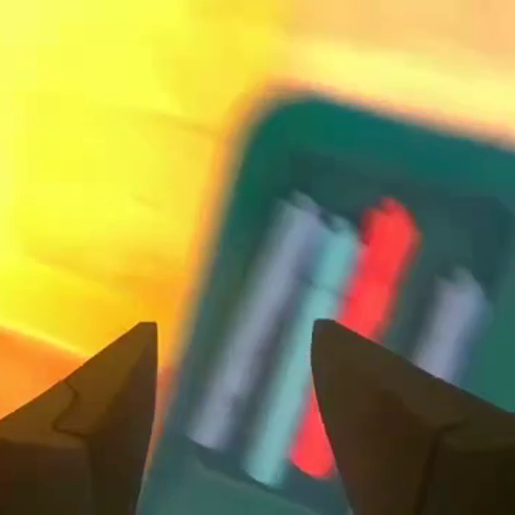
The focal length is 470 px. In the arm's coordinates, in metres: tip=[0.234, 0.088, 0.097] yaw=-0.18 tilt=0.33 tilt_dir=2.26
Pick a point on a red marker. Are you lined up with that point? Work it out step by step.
Red marker: pixel (389, 229)
Where the gripper would land: (275, 268)
Gap right in the picture ≈ 0.047 m
Gap up in the picture ≈ 0.019 m
Picture right, in the arm's axes = (cos(yaw), sin(yaw)) = (cos(-0.18), sin(-0.18)) = (0.984, -0.179)
Picture up, in the arm's axes = (-sin(yaw), cos(yaw)) = (0.179, 0.984)
Move = gap right × picture right + gap up × picture up = 0.047 × (0.984, -0.179) + 0.019 × (0.179, 0.984) = (0.050, 0.010) m
Target = tip + move = (0.234, 0.088) + (0.050, 0.010) = (0.284, 0.098) m
Distance to move = √(0.050² + 0.010²) = 0.051 m
Lined up (within 0.02 m)? 0.051 ≥ 0.02, so no
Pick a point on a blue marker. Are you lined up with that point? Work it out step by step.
Blue marker: pixel (288, 394)
Where the gripper would land: (275, 268)
Gap right in the picture ≈ 0.008 m
Gap up in the picture ≈ -0.060 m
Picture right, in the arm's axes = (cos(yaw), sin(yaw)) = (cos(-0.18), sin(-0.18)) = (0.984, -0.179)
Picture up, in the arm's axes = (-sin(yaw), cos(yaw)) = (0.179, 0.984)
Move = gap right × picture right + gap up × picture up = 0.008 × (0.984, -0.179) + (-0.060) × (0.179, 0.984) = (-0.003, -0.060) m
Target = tip + move = (0.234, 0.088) + (-0.003, -0.060) = (0.231, 0.028) m
Distance to move = √((-0.003)² + (-0.060)²) = 0.060 m
Lined up (within 0.02 m)? 0.060 ≥ 0.02, so no
